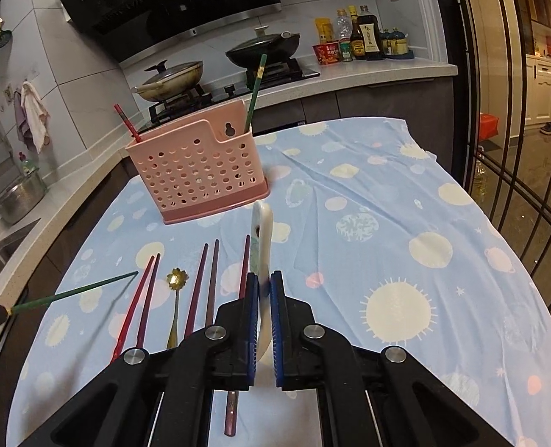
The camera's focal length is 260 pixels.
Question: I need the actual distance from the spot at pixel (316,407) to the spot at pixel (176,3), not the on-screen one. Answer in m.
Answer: 1.401

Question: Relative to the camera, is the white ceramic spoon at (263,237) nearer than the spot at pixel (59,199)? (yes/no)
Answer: Yes

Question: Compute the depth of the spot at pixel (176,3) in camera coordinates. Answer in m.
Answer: 0.817

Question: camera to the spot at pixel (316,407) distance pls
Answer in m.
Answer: 0.163

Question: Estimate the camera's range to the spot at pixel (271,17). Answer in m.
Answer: 1.026

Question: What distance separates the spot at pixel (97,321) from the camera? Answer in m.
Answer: 0.273

